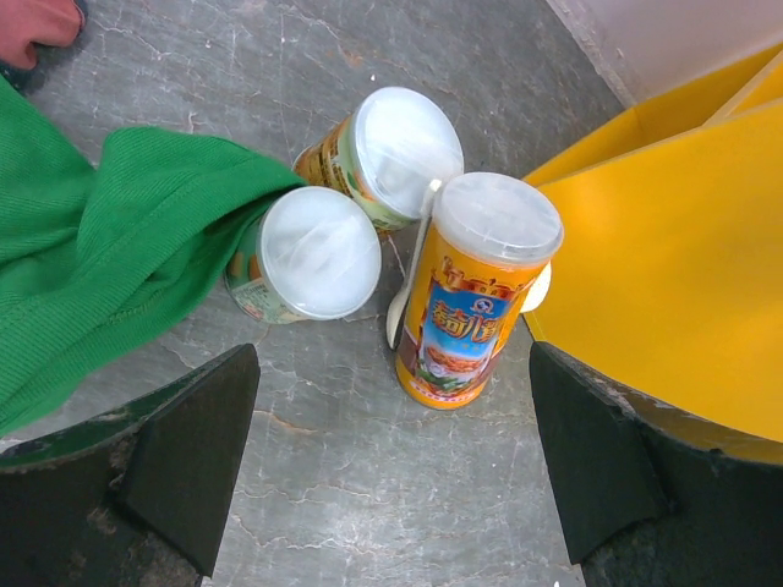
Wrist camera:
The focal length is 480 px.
- If the wrist turned the camera toward the green cloth at pixel (x=115, y=247), would it be turning right or left?
Options: right | left
- left
- If you cut the picture in two and binned the half with the part of the green cloth at pixel (x=115, y=247), which half, right or left, did you bin?
Options: left | right
- left
